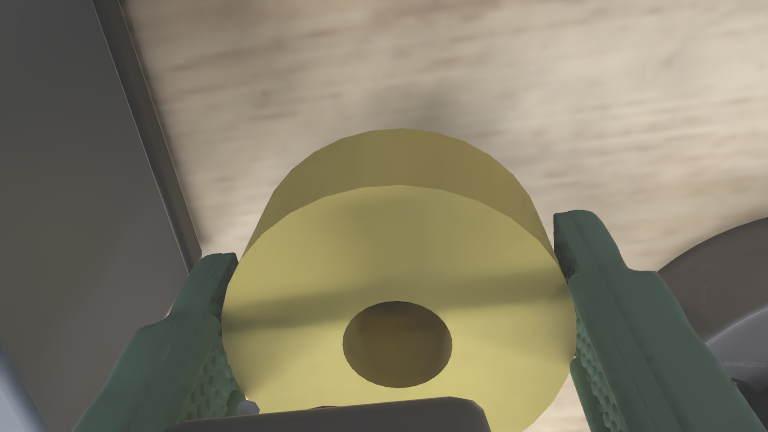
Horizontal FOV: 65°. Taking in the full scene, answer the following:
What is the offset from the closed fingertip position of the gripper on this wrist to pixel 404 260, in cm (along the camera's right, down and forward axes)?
(0.1, -0.7, -3.2)

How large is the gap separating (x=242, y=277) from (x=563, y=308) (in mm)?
69

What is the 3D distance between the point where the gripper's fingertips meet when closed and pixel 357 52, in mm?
91

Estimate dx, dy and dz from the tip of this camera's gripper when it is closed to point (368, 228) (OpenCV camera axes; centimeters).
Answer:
(-0.7, -1.4, -3.5)

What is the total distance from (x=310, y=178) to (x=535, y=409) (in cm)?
7.6

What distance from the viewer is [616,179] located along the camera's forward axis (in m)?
0.23

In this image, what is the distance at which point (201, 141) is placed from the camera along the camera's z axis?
228mm

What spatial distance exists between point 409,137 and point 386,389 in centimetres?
6.0

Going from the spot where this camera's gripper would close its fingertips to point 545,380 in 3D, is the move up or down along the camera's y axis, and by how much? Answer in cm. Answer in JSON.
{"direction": "down", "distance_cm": 2.2}

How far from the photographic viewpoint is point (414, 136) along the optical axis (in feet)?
0.47

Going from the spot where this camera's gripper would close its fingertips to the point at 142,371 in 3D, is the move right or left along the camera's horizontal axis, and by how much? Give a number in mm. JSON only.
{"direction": "left", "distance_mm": 50}

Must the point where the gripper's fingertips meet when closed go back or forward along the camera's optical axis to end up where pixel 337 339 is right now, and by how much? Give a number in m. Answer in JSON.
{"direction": "back", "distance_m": 0.022}

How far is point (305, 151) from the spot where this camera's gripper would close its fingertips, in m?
0.09

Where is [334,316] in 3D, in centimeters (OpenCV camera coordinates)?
(-1.1, 2.2, 13.3)

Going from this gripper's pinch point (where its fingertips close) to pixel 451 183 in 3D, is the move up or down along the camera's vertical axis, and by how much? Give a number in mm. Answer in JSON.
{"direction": "up", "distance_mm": 23}

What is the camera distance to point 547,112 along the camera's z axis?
0.22 m

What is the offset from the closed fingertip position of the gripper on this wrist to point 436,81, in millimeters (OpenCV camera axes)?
(15, -64, 57)

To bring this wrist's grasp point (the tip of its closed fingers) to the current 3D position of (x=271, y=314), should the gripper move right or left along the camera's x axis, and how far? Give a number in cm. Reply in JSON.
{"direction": "left", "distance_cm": 2.9}

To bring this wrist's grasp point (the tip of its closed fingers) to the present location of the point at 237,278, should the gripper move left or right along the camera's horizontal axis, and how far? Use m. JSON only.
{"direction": "left", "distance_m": 0.035}

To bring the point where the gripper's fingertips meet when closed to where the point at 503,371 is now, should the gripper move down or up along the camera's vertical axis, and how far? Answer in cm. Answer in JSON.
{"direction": "down", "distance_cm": 2.0}
